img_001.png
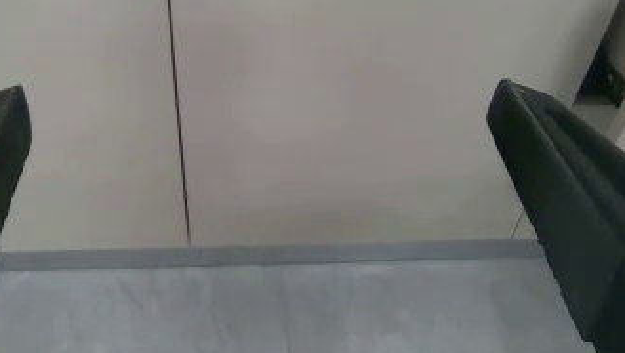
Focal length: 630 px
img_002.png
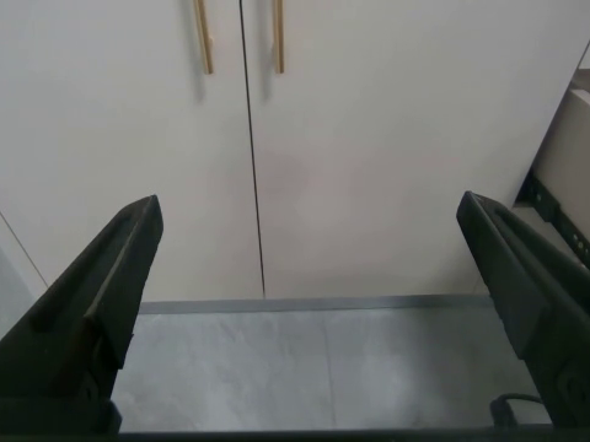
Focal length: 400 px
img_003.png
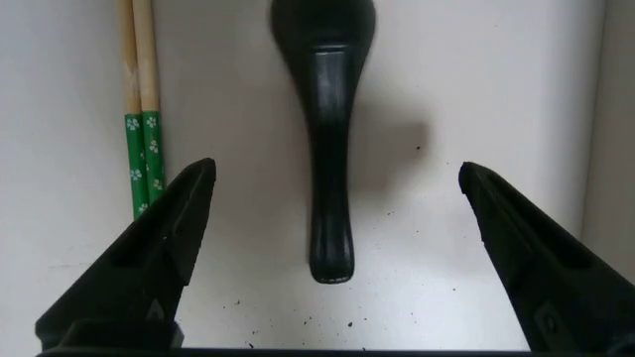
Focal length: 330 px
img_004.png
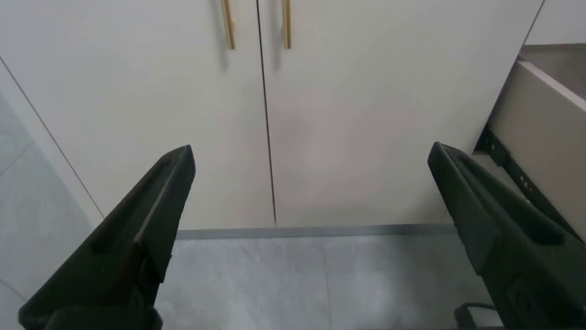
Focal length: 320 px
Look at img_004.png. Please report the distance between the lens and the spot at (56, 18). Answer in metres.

Approx. 0.445 metres.

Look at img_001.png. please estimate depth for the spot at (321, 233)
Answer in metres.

Approx. 0.807 metres.

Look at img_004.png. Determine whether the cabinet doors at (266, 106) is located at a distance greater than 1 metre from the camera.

No.

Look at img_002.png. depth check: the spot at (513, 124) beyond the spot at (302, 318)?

No.

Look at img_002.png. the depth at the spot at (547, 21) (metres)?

Approx. 0.472 metres.

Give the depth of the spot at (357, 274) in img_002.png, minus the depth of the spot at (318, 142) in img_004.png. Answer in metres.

0.136 metres.

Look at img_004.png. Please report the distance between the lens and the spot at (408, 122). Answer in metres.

Approx. 0.597 metres.

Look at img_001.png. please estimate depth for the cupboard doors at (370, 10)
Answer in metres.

Approx. 0.575 metres.

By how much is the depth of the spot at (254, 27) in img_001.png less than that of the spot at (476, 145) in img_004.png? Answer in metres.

0.086 metres.

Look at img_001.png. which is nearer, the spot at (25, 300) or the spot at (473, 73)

The spot at (473, 73).

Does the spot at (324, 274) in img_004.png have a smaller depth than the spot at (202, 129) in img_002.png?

No.

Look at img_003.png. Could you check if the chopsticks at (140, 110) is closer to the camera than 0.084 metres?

No.

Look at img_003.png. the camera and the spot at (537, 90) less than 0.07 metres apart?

No.

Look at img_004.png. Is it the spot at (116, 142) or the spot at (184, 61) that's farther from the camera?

The spot at (116, 142).

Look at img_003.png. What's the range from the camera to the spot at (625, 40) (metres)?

Approx. 0.151 metres.

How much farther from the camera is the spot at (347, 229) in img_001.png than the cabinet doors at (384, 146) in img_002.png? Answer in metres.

0.232 metres.

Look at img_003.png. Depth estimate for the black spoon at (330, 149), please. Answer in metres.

Approx. 0.149 metres.

